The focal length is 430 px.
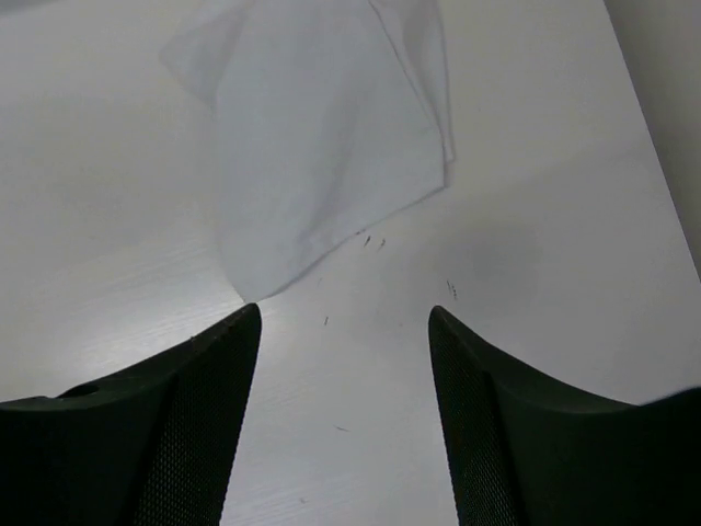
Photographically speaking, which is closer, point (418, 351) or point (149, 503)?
point (149, 503)

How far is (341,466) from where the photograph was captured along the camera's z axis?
381 millimetres

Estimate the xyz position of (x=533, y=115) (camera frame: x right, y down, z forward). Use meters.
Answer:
(0.166, -0.138, 0.407)

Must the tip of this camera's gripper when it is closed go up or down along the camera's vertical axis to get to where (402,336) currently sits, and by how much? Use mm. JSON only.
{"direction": "down", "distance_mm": 51}

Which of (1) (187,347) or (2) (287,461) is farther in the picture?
(2) (287,461)

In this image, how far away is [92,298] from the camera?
378mm

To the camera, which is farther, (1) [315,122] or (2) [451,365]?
(1) [315,122]

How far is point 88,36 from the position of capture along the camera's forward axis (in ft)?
1.263

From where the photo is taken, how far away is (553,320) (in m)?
0.398

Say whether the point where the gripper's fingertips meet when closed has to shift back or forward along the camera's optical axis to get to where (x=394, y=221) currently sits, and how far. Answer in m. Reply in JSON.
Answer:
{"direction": "forward", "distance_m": 0.247}

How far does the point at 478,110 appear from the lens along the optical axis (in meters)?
0.405

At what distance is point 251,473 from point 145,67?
378mm

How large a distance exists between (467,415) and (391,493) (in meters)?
0.332

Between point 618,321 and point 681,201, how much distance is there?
0.135 metres

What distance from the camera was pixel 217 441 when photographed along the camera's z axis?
4.25 inches

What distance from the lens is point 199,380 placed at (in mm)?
97

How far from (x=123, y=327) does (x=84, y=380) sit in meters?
0.057

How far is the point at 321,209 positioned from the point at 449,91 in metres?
0.165

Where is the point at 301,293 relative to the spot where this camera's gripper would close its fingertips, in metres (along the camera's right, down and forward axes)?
(-0.047, 0.011, 0.239)

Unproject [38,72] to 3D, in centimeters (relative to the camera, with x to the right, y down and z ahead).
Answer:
(-28.8, -16.8, 38.1)

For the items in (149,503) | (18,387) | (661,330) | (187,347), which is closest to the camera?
(149,503)

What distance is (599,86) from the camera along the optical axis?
412 millimetres

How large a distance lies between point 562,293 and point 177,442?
1.271ft

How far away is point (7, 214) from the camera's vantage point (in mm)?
376

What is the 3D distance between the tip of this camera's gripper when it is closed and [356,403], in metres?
0.260

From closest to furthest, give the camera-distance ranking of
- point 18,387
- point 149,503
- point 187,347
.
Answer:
point 149,503
point 187,347
point 18,387

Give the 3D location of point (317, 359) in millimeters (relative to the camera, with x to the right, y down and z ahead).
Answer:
(-39, 90, 386)
